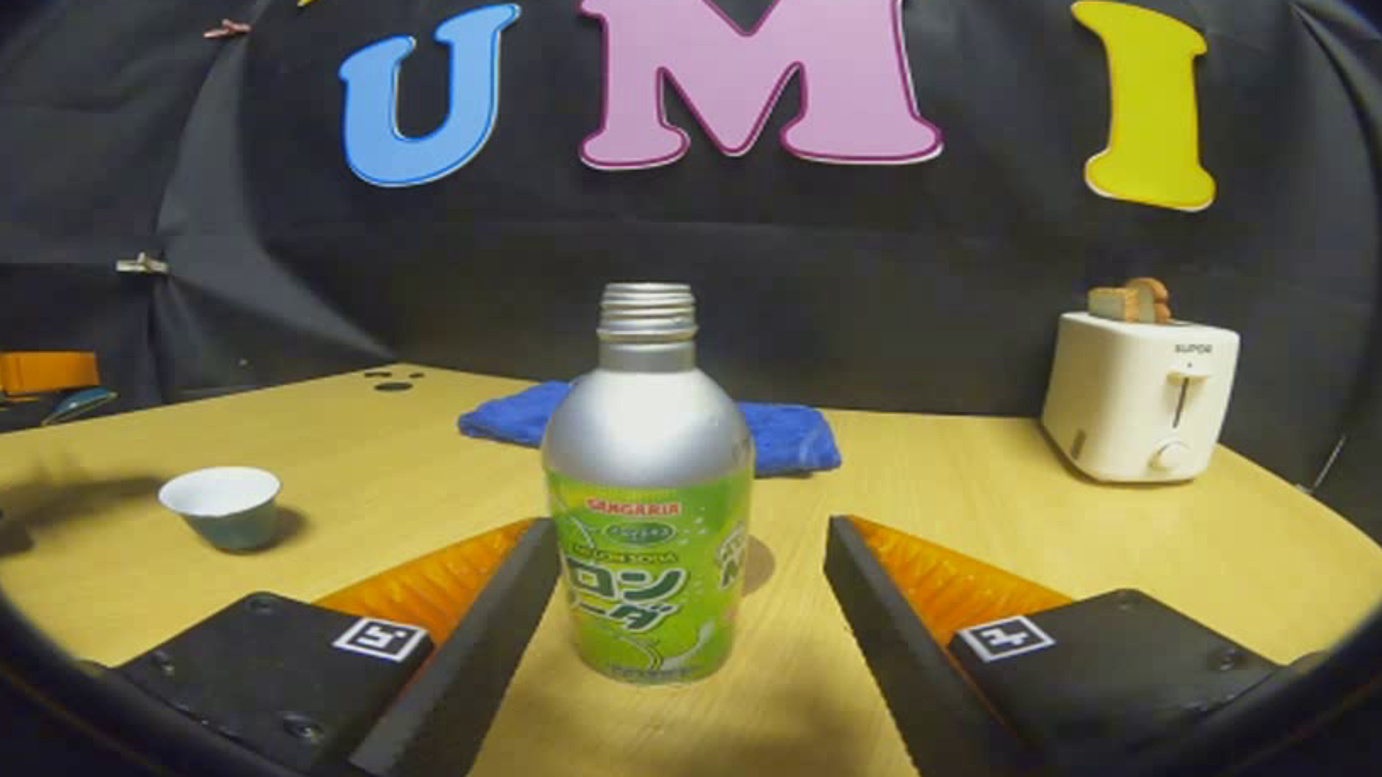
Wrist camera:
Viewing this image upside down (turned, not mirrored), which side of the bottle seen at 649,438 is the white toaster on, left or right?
left

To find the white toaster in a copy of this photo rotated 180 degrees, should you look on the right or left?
left

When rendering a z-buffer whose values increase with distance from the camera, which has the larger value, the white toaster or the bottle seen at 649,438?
the white toaster

